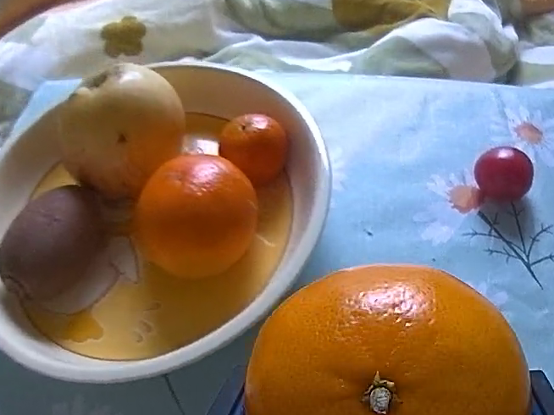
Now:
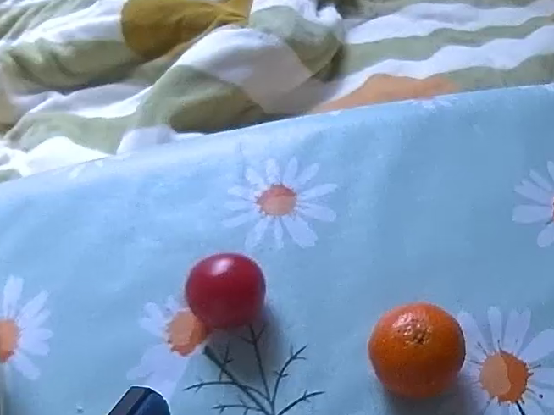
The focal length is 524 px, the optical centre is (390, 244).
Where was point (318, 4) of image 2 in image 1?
[503, 22]
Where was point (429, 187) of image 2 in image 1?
out of view
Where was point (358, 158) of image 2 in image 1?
out of view
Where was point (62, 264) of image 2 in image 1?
[355, 134]
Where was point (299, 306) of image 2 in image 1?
[546, 201]
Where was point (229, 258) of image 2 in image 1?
[512, 151]
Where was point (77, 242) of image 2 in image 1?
[368, 123]
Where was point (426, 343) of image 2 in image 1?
out of view
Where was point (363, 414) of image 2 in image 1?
out of view
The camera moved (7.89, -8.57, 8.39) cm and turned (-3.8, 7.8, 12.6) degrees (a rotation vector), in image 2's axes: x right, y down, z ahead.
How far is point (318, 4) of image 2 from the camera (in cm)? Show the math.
In image 1: (503, 22)
Lens distortion: too large to triangulate
Estimated depth ≈ 61.7 cm
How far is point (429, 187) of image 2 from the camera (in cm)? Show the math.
In image 1: out of view, so can't triangulate
Estimated depth ≈ 25.7 cm
